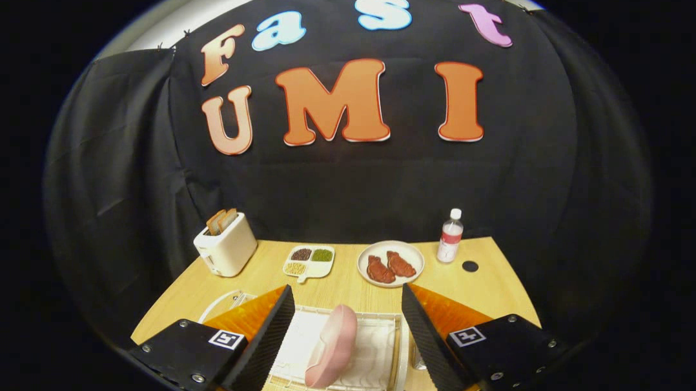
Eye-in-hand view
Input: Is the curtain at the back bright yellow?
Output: No, it's black.
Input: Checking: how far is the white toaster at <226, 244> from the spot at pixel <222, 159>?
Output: 44.2 cm.
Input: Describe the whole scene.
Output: A two-jawed gripper with black and orange parts reaches toward a light wooden table that holds a white toaster with bread in it, a divided dish of small foods, a plate with two brown pieces of food, and a bottle with a white cap. A pink object lies between the jaws, over a pale tray. Behind the table hangs a black curtain with large colourful letters on it.
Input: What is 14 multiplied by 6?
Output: 84
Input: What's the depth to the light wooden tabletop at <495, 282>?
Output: 42.4 cm.
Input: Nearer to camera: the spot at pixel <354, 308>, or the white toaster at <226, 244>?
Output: The spot at pixel <354, 308>.
